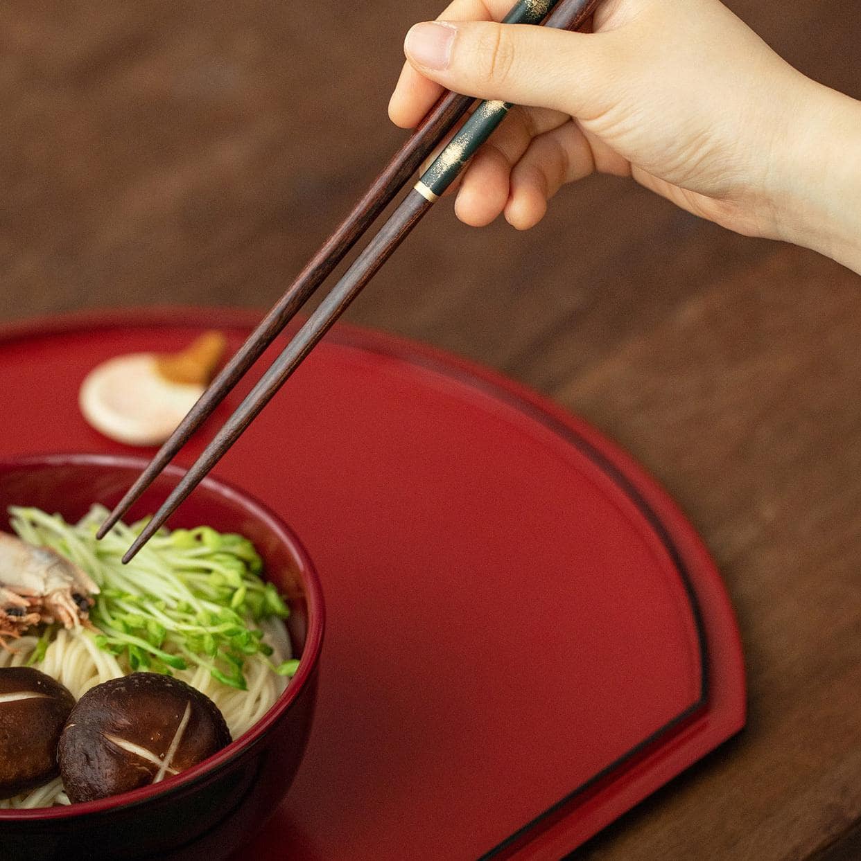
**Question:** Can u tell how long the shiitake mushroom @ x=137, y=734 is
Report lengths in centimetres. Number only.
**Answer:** 4.7

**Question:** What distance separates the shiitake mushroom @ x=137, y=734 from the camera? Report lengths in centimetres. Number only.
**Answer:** 48.9

